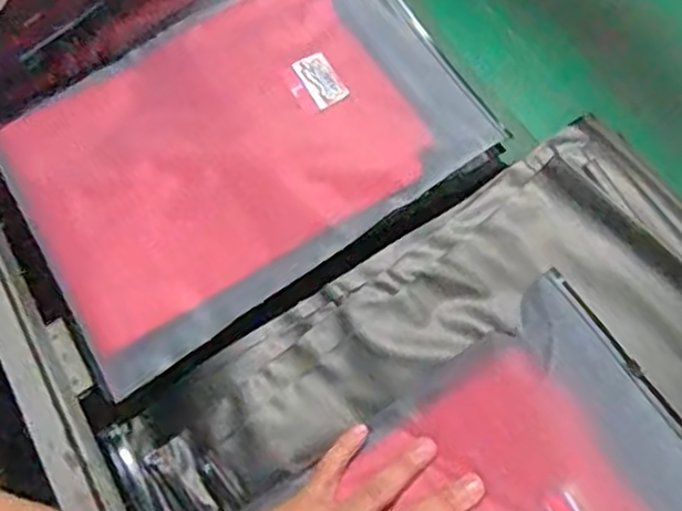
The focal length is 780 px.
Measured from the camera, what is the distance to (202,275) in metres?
0.581

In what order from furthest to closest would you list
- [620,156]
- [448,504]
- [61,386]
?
[620,156], [61,386], [448,504]

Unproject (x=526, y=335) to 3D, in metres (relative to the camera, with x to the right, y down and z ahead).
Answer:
(0.128, 0.054, 0.539)

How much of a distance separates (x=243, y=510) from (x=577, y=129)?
381 millimetres

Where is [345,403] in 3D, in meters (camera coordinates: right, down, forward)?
(0.004, 0.101, 0.559)

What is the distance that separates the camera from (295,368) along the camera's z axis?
574 millimetres

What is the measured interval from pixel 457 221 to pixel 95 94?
0.306 metres

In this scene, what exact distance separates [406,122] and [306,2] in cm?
14.1

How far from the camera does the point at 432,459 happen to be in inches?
20.81

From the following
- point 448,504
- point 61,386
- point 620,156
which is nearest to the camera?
point 448,504

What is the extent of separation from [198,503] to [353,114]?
0.969 feet

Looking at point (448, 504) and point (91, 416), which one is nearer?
point (448, 504)

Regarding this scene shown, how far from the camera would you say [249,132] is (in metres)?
0.594

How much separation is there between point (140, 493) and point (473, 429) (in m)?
0.224

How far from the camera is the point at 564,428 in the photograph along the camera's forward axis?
0.514m

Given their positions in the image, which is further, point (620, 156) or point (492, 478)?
point (620, 156)

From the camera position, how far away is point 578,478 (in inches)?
19.90

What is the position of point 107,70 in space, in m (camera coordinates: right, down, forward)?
(-0.198, -0.159, 0.657)

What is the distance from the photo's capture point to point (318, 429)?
55.4cm

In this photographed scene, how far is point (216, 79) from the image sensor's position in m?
0.608

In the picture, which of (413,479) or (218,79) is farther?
(218,79)

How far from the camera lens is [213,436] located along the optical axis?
0.558 meters

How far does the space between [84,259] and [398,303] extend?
0.742ft
